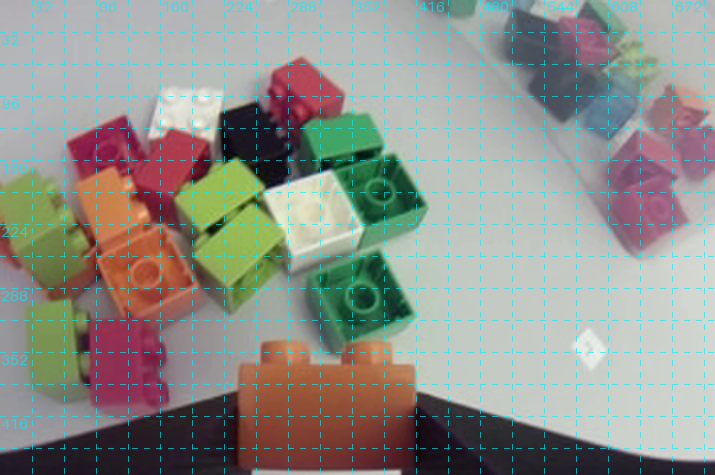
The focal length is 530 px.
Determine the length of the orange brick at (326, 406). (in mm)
About 32mm.
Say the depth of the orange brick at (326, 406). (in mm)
About 88mm.
